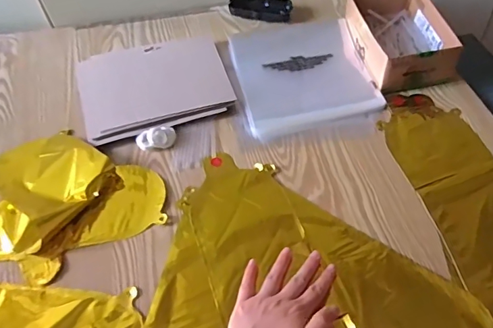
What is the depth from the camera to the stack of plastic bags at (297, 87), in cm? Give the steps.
Edges: (248, 125), (381, 92)
Actual span parallel to the image plane ≈ 21.6 cm
Apparent span = sqrt((381 - 248)^2 + (125 - 92)^2) = 137 px
Focal length ≈ 440 px
Distance = focal length * actual span / apparent span = 440 * 21.6 / 137 = 69.4 cm
